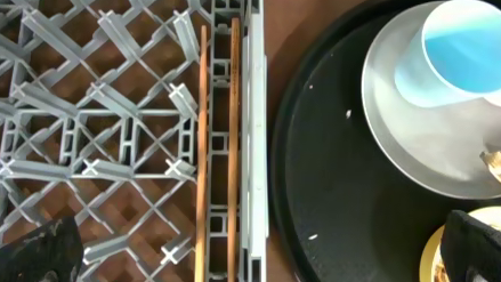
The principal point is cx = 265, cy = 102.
**The blue cup's position minus the fingertip position, in camera axes x right, y down, z forward, units of mm: what is it?**
(165, -69, 210)

